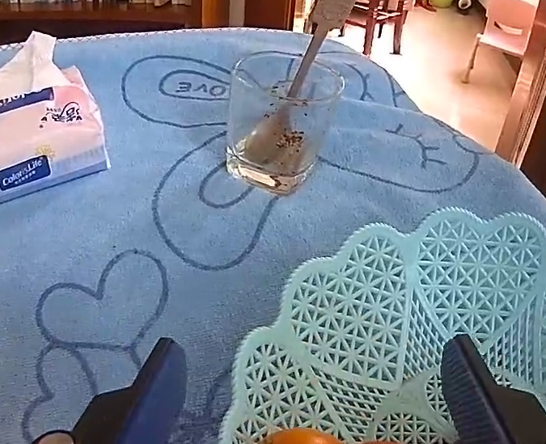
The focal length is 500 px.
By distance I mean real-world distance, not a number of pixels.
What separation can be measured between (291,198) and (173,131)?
120 millimetres

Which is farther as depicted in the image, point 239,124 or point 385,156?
point 385,156

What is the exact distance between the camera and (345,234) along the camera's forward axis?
304mm

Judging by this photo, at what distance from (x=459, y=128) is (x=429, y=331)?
2105mm

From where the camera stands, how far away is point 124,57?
16.89 inches

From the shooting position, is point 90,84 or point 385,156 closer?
point 385,156

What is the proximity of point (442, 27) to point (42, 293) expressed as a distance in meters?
3.65

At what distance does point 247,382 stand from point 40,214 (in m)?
0.19

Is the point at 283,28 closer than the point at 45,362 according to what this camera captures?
No

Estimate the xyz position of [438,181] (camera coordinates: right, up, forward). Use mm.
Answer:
(118, 29, 343)

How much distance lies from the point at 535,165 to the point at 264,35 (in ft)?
1.49

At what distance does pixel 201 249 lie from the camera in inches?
11.33

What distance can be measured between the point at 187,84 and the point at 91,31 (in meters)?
0.99

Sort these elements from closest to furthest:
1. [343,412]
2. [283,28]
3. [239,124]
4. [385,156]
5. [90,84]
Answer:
[343,412] < [239,124] < [385,156] < [90,84] < [283,28]

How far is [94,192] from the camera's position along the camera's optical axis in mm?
318

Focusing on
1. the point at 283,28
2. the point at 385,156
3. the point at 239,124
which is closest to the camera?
the point at 239,124

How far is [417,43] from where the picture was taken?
2977 mm

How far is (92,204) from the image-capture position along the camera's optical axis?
31.0 cm

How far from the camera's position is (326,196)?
0.33m

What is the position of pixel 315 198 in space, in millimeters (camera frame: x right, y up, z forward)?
(28, 16, 329)

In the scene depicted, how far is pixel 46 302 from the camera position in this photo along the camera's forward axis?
0.817 ft

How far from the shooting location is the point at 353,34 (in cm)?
284.4

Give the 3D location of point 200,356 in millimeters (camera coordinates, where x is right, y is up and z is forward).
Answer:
(-36, -66, 237)
